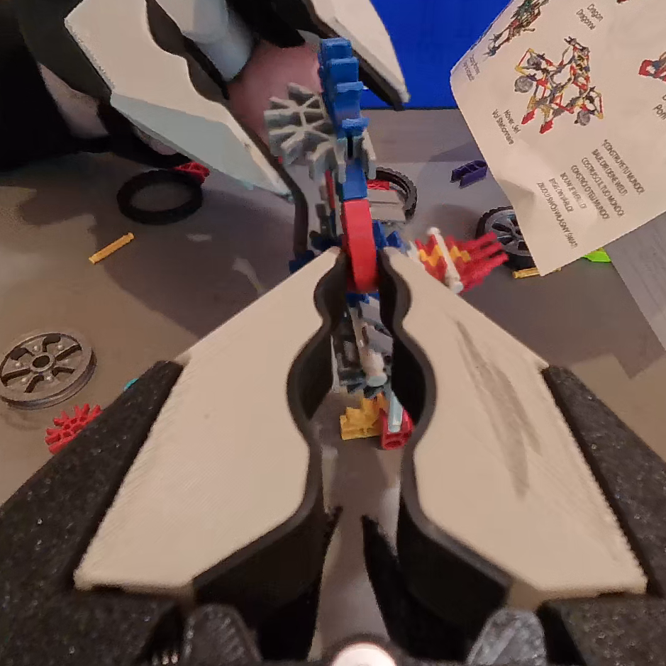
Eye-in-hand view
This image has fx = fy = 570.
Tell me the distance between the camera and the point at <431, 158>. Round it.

35 centimetres

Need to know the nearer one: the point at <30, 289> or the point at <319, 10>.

the point at <319, 10>

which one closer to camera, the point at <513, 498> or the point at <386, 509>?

the point at <513, 498>

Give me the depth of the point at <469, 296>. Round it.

27 centimetres

